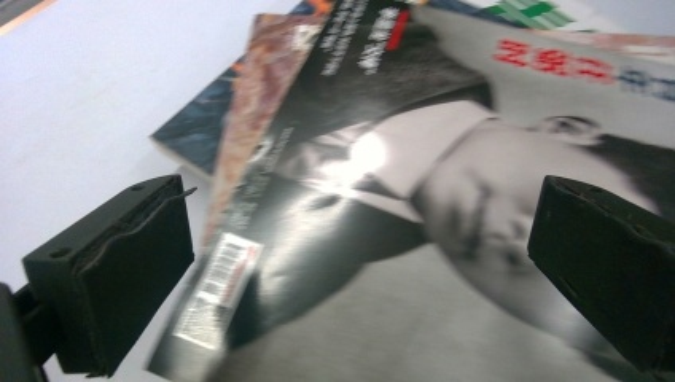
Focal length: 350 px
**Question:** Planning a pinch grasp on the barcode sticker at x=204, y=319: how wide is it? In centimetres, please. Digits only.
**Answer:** 1.7

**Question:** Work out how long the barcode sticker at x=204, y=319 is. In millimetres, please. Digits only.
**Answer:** 39

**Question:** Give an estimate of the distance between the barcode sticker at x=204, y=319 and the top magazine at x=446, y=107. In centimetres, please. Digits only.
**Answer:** 13.8

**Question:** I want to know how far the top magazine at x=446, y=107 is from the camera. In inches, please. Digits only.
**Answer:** 6.5

